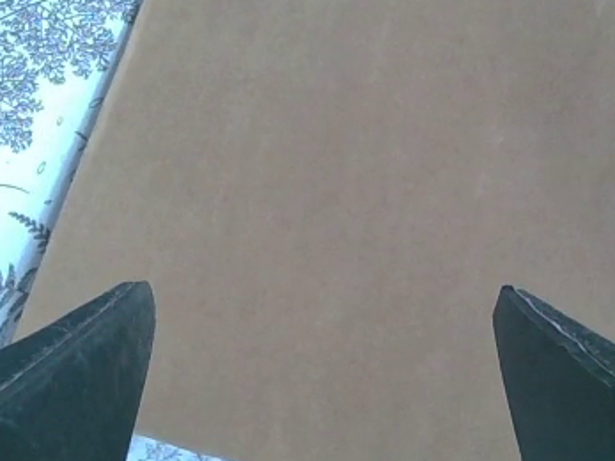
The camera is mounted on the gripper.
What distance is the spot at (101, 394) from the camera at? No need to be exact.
approx. 12 cm
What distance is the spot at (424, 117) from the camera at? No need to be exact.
approx. 22 cm
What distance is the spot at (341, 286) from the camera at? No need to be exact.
approx. 21 cm
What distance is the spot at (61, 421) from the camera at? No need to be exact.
approx. 10 cm
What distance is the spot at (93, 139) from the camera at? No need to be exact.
approx. 30 cm
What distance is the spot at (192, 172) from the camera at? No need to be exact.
approx. 26 cm
